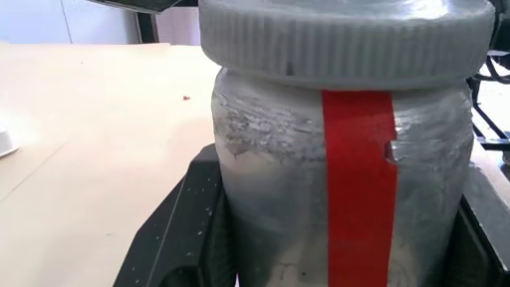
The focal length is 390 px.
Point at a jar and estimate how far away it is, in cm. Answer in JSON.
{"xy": [346, 213], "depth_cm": 5.8}
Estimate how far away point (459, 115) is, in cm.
6.2
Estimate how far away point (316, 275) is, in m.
0.063
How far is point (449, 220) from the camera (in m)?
0.065
